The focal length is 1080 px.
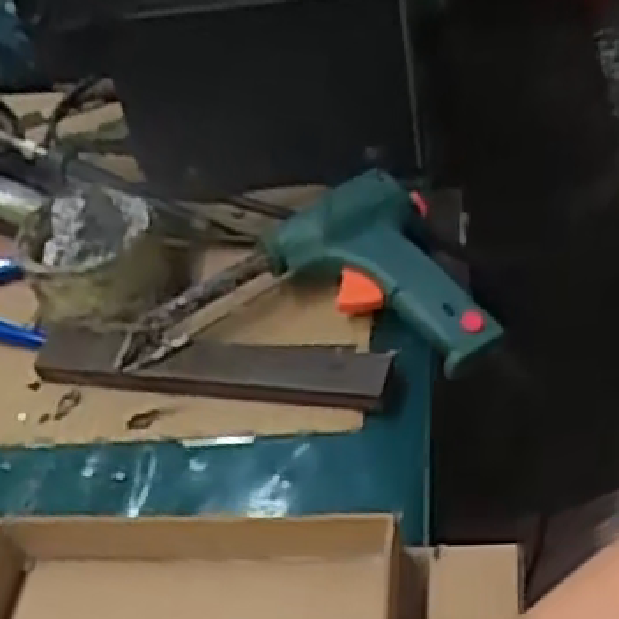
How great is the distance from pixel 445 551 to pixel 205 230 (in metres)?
0.284

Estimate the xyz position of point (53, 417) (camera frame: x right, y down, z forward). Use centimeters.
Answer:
(-14.5, 6.1, 61.6)

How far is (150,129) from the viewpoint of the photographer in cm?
82.1

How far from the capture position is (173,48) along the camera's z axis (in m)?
0.691

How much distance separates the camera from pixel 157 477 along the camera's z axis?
22.49 inches

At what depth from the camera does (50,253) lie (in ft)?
2.164

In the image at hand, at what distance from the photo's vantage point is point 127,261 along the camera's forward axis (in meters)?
0.623

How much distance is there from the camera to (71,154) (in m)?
0.715

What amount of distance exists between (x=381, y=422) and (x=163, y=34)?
0.275m

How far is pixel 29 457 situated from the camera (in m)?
0.601

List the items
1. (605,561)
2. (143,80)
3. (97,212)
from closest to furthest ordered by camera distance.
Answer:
(605,561) → (97,212) → (143,80)

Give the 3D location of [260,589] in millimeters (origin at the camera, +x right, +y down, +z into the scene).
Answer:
(-24, 137, 517)

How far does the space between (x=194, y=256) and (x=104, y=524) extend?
0.231 meters

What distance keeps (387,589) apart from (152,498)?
0.141m

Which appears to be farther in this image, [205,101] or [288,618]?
[205,101]

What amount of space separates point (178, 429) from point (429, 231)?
189mm

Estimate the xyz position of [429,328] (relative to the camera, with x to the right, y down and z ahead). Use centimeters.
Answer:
(6.7, 1.1, 59.5)

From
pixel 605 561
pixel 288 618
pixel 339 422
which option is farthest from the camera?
pixel 339 422

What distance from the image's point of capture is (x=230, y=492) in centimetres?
55.9

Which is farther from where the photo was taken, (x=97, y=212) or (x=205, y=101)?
(x=205, y=101)

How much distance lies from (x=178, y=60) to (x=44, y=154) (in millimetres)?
104

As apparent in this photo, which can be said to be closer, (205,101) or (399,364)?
(399,364)

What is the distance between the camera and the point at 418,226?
638 mm
